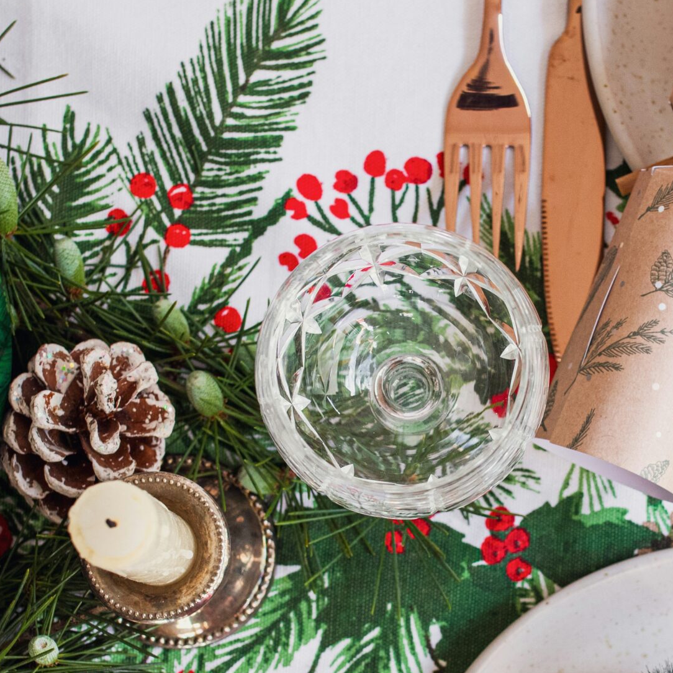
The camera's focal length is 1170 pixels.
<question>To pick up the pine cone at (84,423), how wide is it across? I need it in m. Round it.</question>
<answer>about 0.07 meters</answer>
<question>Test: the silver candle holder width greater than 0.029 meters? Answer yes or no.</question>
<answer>yes</answer>
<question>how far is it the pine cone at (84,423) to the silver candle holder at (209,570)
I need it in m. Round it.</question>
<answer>about 0.07 meters</answer>
